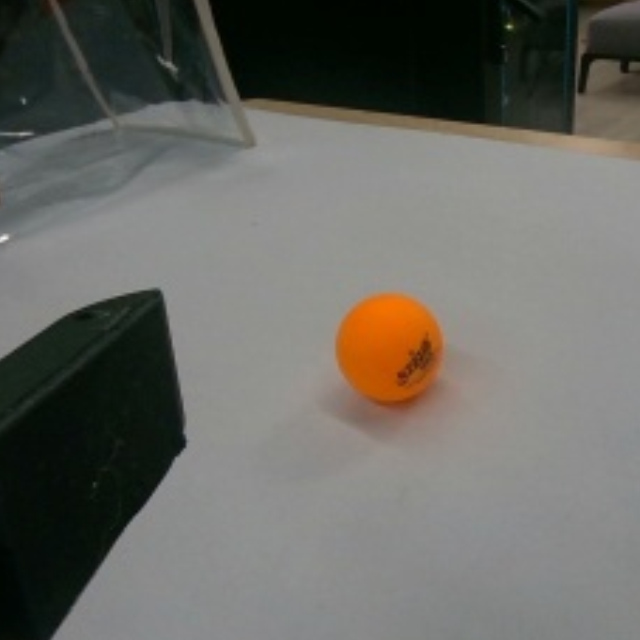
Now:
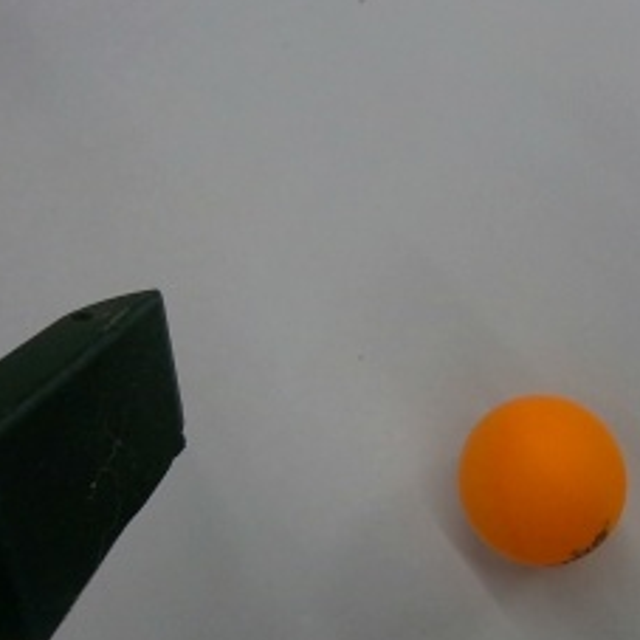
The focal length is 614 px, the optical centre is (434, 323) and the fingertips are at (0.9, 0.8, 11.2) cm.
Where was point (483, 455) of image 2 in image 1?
[348, 325]
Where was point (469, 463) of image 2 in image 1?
[341, 336]
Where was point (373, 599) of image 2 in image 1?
[292, 461]
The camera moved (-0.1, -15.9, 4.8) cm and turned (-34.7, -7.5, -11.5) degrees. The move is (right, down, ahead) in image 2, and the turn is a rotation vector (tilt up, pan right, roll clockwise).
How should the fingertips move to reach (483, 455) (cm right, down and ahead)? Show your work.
Match in image 1: (348, 325)
Lens distortion: small
Corrected for the turn = (348, 325) rotated by (34.7, 7.5, 11.5) degrees = (467, -108)
Parallax in y = -108 - 455 = -563 px
Pixels from centre = -108 - 323 = -431 px
Depth = (focal length × move down - pixels from centre × move ahead) / parallax = (614 × (-15.9) - (-431) × 4.8) / (-563) = (-9762.6 - (-2068.8)) / (-563) = -7693.8 / (-563) = 13.7 cm
Right of the camera = (x - centre x) × depth / focal length = (483 - 434) × 13.7 / 614 = 1.1 cm
Down from the camera = (y - centre y) × depth / focal length = (455 - 323) × 13.7 / 614 = 2.9 cm
Offset = (right, down, depth) - fingertips = (1.1, 2.9, 13.7) - (0.9, 0.8, 11.2) = (0.2, 2.1, 2.5) cm
Would the fingertips close on that exact spot? no
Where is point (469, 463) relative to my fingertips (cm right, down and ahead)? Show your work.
Match in image 1: (341, 336)
Lens distortion: small
Corrected for the turn = (341, 336) rotated by (34.7, 7.5, 11.5) degrees = (456, -94)
Parallax in y = -94 - 463 = -557 px
Pixels from centre = -94 - 323 = -417 px
Depth = (focal length × move down - pixels from centre × move ahead) / parallax = (614 × (-15.9) - (-417) × 4.8) / (-557) = (-9762.6 - (-2001.6)) / (-557) = -7761 / (-557) = 13.9 cm
Right of the camera = (x - centre x) × depth / focal length = (469 - 434) × 13.9 / 614 = 0.8 cm
Down from the camera = (y - centre y) × depth / focal length = (463 - 323) × 13.9 / 614 = 3.2 cm
Offset = (right, down, depth) - fingertips = (0.8, 3.2, 13.9) - (0.9, 0.8, 11.2) = (-0.1, 2.4, 2.7) cm
Would the fingertips close on that exact spot? no
